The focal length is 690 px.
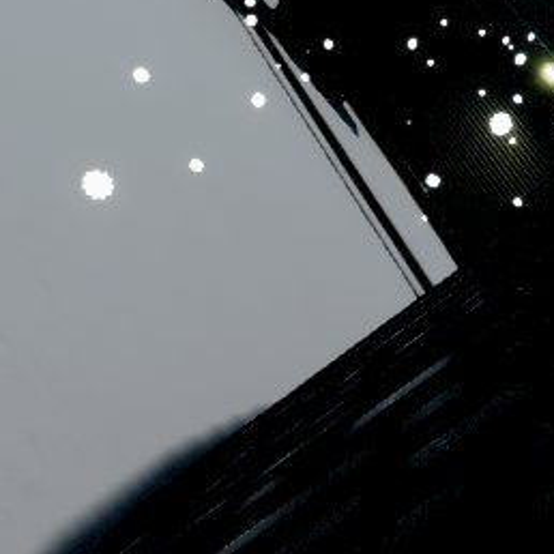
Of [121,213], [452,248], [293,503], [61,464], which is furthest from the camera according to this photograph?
[452,248]

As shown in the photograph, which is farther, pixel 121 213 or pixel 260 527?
pixel 121 213

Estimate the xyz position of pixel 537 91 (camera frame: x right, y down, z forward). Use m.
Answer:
(7.21, -5.14, 17.64)

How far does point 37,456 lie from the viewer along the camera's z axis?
366cm

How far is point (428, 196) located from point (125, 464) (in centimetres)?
1559

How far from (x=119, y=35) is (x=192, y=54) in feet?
6.47

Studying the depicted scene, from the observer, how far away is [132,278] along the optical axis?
5349 mm

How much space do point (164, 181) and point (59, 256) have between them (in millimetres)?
2068

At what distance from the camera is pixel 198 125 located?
8344 mm

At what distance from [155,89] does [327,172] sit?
466 centimetres

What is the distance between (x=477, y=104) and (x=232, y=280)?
1419 cm

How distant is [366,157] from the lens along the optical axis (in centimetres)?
1435

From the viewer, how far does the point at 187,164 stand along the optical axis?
7.42 metres

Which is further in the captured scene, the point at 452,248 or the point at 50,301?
the point at 452,248

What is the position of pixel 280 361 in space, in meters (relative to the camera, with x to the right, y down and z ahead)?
(0.07, 0.70, 6.41)

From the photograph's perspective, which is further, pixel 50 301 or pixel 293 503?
pixel 50 301

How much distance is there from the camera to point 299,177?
1044cm

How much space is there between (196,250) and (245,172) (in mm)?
2507

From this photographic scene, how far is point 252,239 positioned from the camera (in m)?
7.55

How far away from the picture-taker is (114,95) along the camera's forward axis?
276 inches

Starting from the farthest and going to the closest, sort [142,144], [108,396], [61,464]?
[142,144], [108,396], [61,464]

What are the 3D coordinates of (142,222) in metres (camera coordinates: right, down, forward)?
(-1.07, -0.50, 5.96)

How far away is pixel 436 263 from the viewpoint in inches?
530
